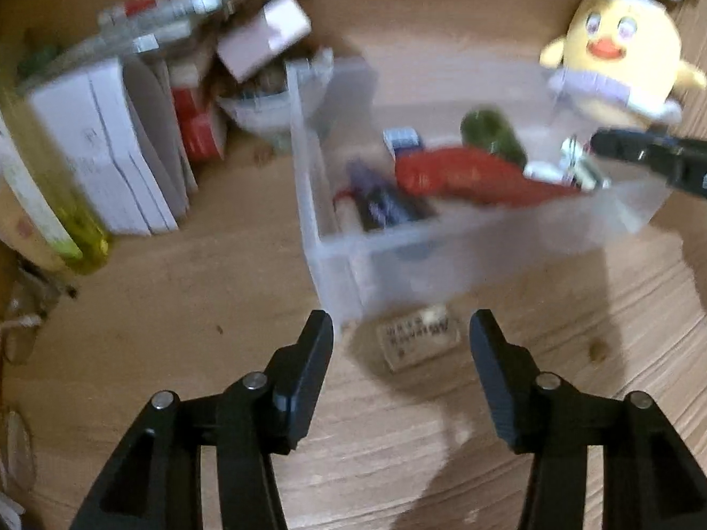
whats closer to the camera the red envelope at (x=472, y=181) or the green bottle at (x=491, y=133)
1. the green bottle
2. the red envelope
2. the red envelope
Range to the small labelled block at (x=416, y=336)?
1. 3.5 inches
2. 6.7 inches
2. 6.7 inches
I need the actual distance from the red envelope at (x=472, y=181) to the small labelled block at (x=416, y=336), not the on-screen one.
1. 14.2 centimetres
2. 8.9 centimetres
2. 8.9 centimetres
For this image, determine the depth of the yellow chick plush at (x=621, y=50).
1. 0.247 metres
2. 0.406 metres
1. 0.247 metres
